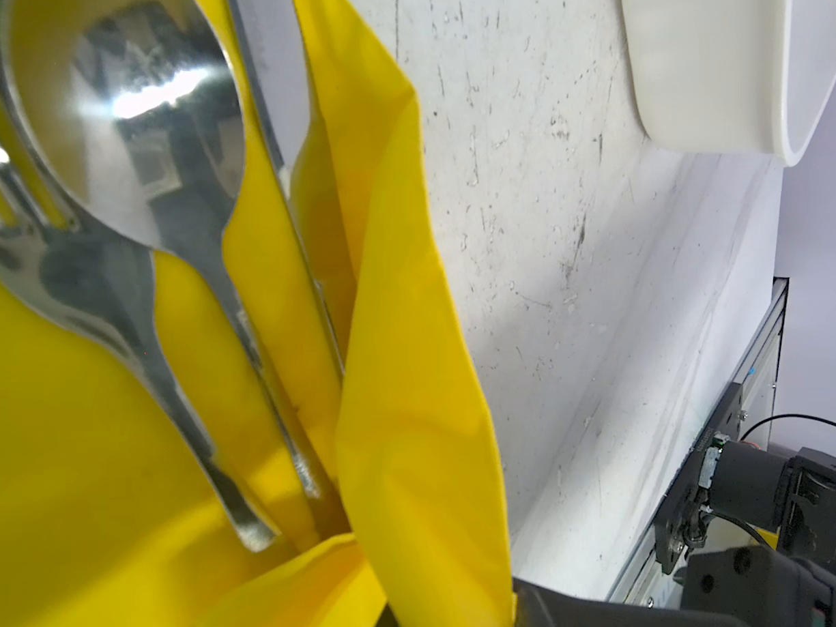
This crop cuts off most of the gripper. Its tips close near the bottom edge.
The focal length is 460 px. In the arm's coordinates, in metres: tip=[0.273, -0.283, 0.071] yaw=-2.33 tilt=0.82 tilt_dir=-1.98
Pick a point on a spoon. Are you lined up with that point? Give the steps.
Spoon: pixel (119, 80)
Where the gripper would land if lowered straight down: (330, 518)
Gap right in the image ≈ -0.039 m
Gap up in the image ≈ 0.096 m
Image right, in the arm's axes = (cos(yaw), sin(yaw)) = (cos(-2.33), sin(-2.33)) = (-0.688, -0.725)
Image up, in the arm's axes = (-sin(yaw), cos(yaw)) = (0.725, -0.688)
Move = gap right × image right + gap up × image up = -0.039 × (-0.688, -0.725) + 0.096 × (0.725, -0.688) = (0.096, -0.038) m
New position = tip + move = (0.273, -0.283) + (0.096, -0.038) = (0.369, -0.321) m
Distance to move = √(0.096² + (-0.038)²) = 0.103 m
Lined up (within 0.02 m)? 0.103 ≥ 0.02, so no
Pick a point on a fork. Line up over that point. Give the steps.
Fork: pixel (73, 270)
Where the gripper would land if lowered straight down: (330, 518)
Gap right in the image ≈ -0.048 m
Gap up in the image ≈ 0.066 m
Image right, in the arm's axes = (cos(yaw), sin(yaw)) = (cos(-2.33), sin(-2.33)) = (-0.688, -0.725)
Image up, in the arm's axes = (-sin(yaw), cos(yaw)) = (0.725, -0.688)
Move = gap right × image right + gap up × image up = -0.048 × (-0.688, -0.725) + 0.066 × (0.725, -0.688) = (0.081, -0.011) m
New position = tip + move = (0.273, -0.283) + (0.081, -0.011) = (0.354, -0.294) m
Distance to move = √(0.081² + (-0.011)²) = 0.082 m
Lined up before the move (within 0.02 m)? 0.082 ≥ 0.02, so no
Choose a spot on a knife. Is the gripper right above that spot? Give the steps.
Knife: pixel (264, 14)
Where the gripper would land if lowered straight down: (330, 518)
Gap right in the image ≈ -0.010 m
Gap up in the image ≈ 0.115 m
Image right, in the arm's axes = (cos(yaw), sin(yaw)) = (cos(-2.33), sin(-2.33)) = (-0.688, -0.725)
Image up, in the arm's axes = (-sin(yaw), cos(yaw)) = (0.725, -0.688)
Move = gap right × image right + gap up × image up = -0.010 × (-0.688, -0.725) + 0.115 × (0.725, -0.688) = (0.090, -0.072) m
New position = tip + move = (0.273, -0.283) + (0.090, -0.072) = (0.363, -0.355) m
Distance to move = √(0.090² + (-0.072)²) = 0.115 m
Lined up (within 0.02 m)? 0.115 ≥ 0.02, so no
